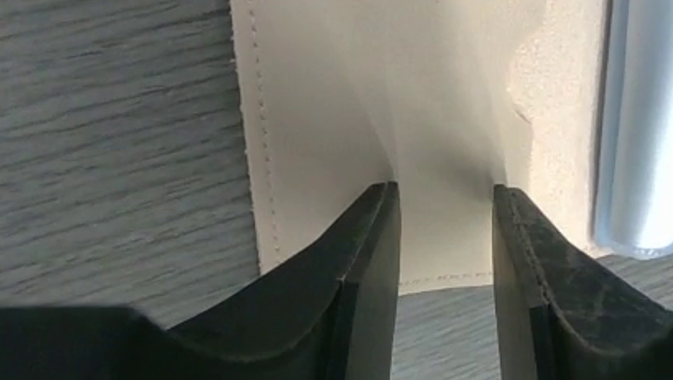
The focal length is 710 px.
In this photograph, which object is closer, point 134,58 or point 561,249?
point 561,249

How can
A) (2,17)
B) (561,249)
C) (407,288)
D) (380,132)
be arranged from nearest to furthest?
(561,249)
(2,17)
(380,132)
(407,288)

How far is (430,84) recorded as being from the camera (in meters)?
0.144

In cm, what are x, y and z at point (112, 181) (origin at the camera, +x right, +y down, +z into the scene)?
(-4.1, -0.2, 14.3)

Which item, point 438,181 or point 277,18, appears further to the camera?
point 438,181

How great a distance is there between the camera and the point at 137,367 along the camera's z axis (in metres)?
0.037

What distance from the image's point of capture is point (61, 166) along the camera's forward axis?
0.459ft

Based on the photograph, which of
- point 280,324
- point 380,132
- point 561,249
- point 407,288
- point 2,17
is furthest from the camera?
point 407,288

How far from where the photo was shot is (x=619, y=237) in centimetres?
16.5

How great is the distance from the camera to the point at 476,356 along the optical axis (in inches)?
7.14

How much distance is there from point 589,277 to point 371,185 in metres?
0.065

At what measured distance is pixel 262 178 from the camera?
0.146 m

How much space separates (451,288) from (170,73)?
0.081m

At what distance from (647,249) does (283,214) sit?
8.7 centimetres

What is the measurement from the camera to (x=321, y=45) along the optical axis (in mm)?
135

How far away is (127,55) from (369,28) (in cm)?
4.4

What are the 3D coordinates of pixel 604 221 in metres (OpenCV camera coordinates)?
(0.065, 0.008, 0.166)

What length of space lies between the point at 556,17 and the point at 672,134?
3.9 cm

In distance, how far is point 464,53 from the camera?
14.2 cm

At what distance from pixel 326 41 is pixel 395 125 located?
24mm

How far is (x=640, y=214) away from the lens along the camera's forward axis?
160 millimetres

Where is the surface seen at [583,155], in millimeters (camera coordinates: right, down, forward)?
(58, -8, 159)

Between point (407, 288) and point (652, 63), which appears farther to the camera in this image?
point (407, 288)
